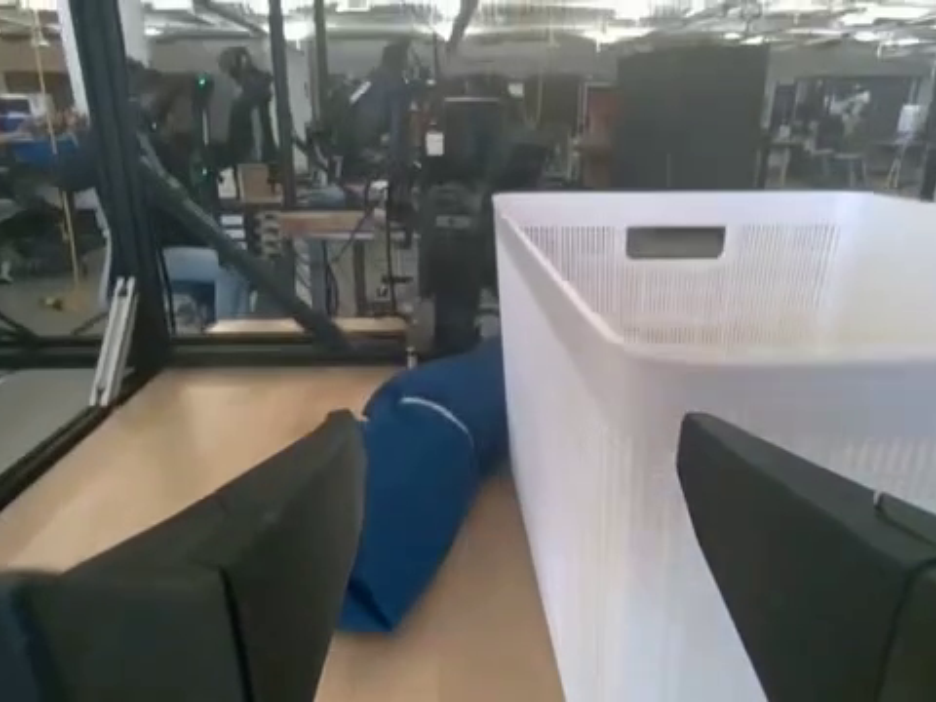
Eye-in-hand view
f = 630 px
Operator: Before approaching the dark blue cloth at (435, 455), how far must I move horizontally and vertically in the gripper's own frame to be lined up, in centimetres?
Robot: 3.1 centimetres to the left and 15.8 centimetres down
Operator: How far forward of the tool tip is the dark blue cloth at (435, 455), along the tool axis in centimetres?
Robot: about 27.8 centimetres
